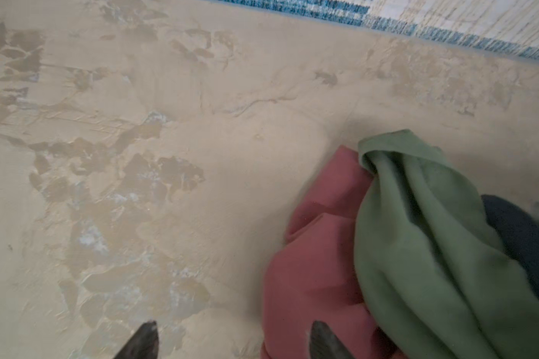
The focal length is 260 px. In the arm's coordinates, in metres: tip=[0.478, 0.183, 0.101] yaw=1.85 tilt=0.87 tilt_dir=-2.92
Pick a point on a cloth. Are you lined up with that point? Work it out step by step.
Cloth: pixel (311, 283)
Spot straight below the gripper: (222, 328)
Gap right in the image ≈ 0.052 m
Gap up in the image ≈ 0.024 m
Image right, in the arm's axes = (cos(yaw), sin(yaw)) = (cos(1.85), sin(1.85)) = (-0.276, 0.961)
Image up, in the arm's axes = (-sin(yaw), cos(yaw)) = (-0.961, -0.276)
Move = gap right × image right + gap up × image up = 0.052 × (-0.276, 0.961) + 0.024 × (-0.961, -0.276) = (-0.037, 0.043) m
Goal = tip + move = (0.478, 0.183) + (-0.037, 0.043) = (0.441, 0.226) m
Distance to move = √((-0.037)² + 0.043²) = 0.057 m
Lined up (within 0.02 m)? 0.057 ≥ 0.02, so no
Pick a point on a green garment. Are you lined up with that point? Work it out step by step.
Green garment: pixel (450, 299)
Spot straight below the gripper: (222, 328)
Gap right in the image ≈ 0.104 m
Gap up in the image ≈ 0.014 m
Image right, in the arm's axes = (cos(yaw), sin(yaw)) = (cos(1.85), sin(1.85)) = (-0.276, 0.961)
Image up, in the arm's axes = (-sin(yaw), cos(yaw)) = (-0.961, -0.276)
Move = gap right × image right + gap up × image up = 0.104 × (-0.276, 0.961) + 0.014 × (-0.961, -0.276) = (-0.042, 0.096) m
Goal = tip + move = (0.478, 0.183) + (-0.042, 0.096) = (0.436, 0.279) m
Distance to move = √((-0.042)² + 0.096²) = 0.105 m
Lined up (within 0.02 m)? 0.105 ≥ 0.02, so no
